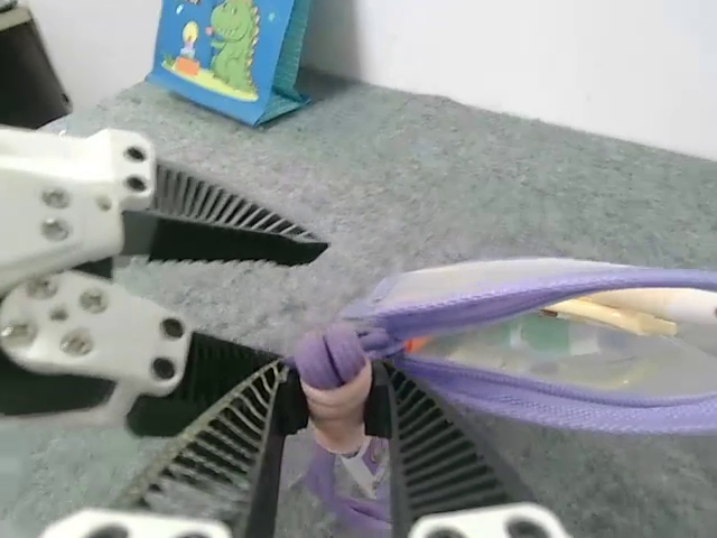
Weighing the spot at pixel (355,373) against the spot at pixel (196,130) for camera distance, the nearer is the spot at pixel (355,373).
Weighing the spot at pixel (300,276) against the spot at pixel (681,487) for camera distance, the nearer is the spot at pixel (681,487).
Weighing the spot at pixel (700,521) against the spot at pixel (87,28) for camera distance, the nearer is the spot at pixel (700,521).
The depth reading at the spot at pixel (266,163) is 48.0 centimetres.
